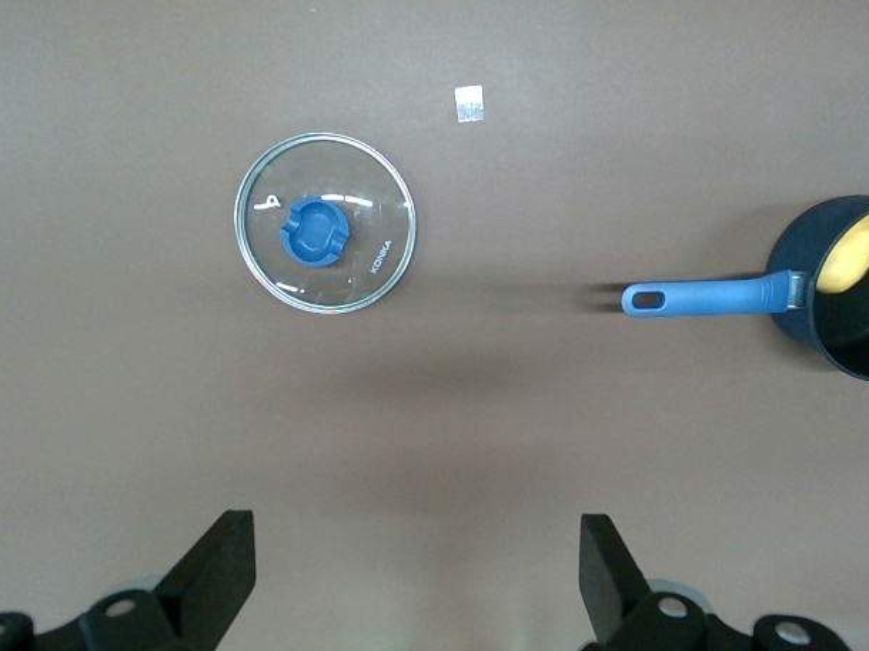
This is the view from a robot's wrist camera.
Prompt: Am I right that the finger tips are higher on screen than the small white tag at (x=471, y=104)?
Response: no

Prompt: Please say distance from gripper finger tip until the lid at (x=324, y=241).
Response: 36.3 centimetres

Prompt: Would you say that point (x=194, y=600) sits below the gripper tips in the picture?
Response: yes

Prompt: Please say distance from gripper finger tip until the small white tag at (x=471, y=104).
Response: 43.0 centimetres

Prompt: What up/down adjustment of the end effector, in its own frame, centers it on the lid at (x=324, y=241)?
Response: up: 9.7 centimetres

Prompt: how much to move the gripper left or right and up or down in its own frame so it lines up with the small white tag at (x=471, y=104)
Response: right: 2.5 centimetres / up: 22.4 centimetres

